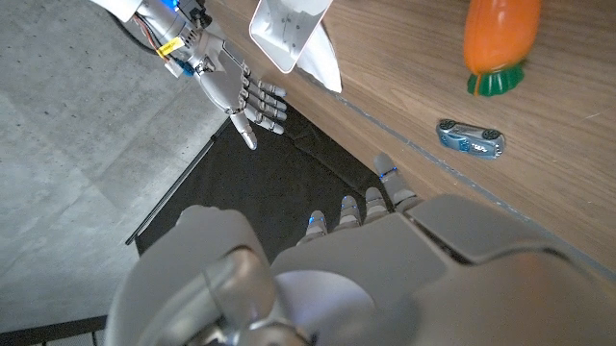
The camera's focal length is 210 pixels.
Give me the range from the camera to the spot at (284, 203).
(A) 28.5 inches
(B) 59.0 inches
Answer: (A)
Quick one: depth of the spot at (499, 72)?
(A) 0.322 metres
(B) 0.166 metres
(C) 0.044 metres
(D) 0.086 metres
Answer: (B)
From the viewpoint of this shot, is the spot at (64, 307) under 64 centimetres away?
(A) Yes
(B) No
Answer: (B)
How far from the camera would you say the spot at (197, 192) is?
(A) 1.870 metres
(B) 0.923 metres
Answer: (B)
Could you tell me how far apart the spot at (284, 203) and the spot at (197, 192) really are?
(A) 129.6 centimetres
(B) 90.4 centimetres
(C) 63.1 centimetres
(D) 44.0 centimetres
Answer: (D)
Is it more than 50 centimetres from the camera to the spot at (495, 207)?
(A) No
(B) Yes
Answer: (A)
